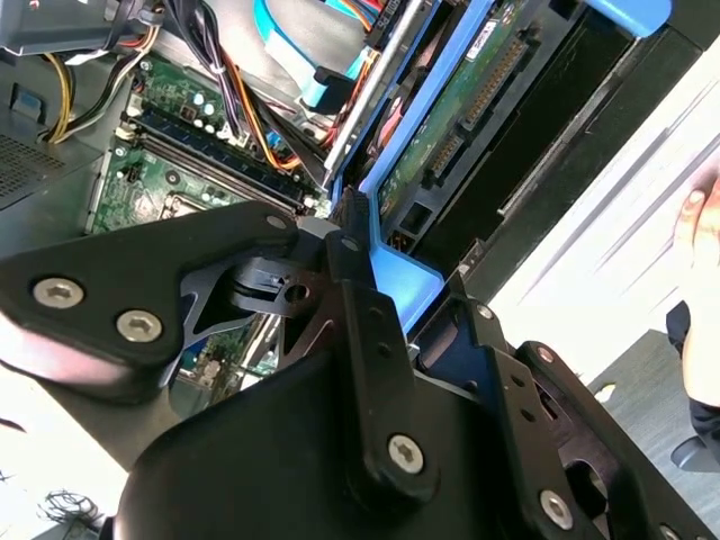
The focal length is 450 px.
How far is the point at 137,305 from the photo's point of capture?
0.068 metres

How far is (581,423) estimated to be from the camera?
0.098 m

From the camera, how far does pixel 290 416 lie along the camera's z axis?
0.222 feet

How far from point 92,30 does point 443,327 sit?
257mm

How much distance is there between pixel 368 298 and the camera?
93 mm

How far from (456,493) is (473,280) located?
159 mm

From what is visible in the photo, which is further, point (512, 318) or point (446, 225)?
point (512, 318)

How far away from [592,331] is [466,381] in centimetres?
40.9

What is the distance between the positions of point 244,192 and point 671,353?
1680 millimetres

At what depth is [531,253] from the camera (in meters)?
0.212

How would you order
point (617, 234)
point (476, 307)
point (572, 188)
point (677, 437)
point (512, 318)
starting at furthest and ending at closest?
point (677, 437)
point (512, 318)
point (617, 234)
point (572, 188)
point (476, 307)

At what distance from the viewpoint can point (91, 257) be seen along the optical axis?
0.238 feet

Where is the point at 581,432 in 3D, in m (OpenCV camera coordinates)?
(0.049, 0.037, 0.098)

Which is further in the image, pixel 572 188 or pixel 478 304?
pixel 572 188

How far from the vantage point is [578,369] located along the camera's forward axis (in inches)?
18.70

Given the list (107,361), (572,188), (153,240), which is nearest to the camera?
(107,361)

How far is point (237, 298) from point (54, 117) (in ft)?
1.149

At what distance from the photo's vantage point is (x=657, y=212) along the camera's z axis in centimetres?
38.3

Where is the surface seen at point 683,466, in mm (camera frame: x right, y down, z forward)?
(521, 319, 706)

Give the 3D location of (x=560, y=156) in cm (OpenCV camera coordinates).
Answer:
(8.7, -4.8, 19.1)

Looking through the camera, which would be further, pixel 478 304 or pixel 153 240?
pixel 478 304

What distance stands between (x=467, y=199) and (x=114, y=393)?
0.105 meters

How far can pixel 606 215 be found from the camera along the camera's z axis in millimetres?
386
